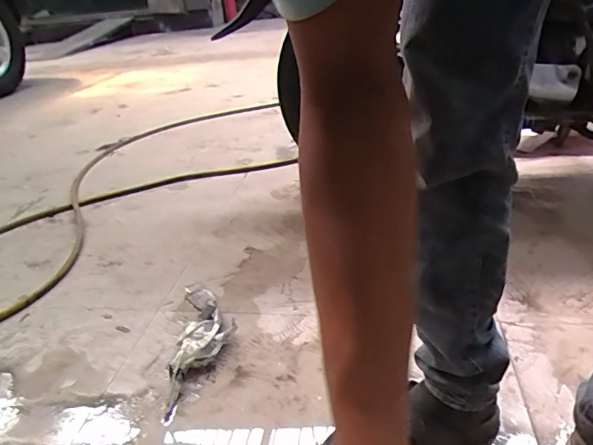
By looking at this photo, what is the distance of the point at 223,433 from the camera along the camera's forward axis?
25.20 inches

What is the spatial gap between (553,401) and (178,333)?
0.610 meters

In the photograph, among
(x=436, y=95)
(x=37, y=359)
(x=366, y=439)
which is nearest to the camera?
(x=366, y=439)

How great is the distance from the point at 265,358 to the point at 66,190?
1.382 meters

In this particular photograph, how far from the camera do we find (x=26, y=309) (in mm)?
1000

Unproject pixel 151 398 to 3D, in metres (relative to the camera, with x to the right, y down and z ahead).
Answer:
(-0.222, 0.269, 0.714)

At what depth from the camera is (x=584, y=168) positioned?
1.397m

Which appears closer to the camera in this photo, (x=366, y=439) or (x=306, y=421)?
(x=366, y=439)

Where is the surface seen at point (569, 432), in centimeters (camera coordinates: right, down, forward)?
(35.1, 27.0, 59.6)

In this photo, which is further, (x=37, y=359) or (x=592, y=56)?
(x=592, y=56)

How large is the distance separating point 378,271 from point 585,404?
1.373ft

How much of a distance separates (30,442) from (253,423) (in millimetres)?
328

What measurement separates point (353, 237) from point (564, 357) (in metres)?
0.607

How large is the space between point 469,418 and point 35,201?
5.702 ft

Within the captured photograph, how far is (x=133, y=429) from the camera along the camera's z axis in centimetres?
66.5

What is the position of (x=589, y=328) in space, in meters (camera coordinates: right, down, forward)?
(0.488, 0.177, 0.772)

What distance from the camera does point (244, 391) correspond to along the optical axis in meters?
0.704

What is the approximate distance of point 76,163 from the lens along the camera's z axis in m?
2.213

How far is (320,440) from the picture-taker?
614 millimetres

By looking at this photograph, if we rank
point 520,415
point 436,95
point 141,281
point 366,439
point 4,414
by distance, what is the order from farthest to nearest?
point 141,281
point 4,414
point 520,415
point 436,95
point 366,439

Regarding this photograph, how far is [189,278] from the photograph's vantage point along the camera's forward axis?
1013 mm

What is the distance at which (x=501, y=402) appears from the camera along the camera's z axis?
649 millimetres

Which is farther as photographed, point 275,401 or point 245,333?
point 245,333
